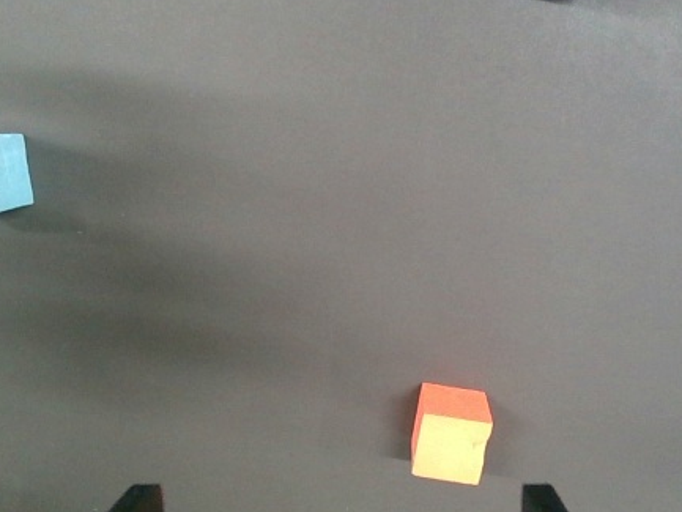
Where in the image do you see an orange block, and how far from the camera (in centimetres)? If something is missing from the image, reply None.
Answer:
<452, 435>, 51 centimeters
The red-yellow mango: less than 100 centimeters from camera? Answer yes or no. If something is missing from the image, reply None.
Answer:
None
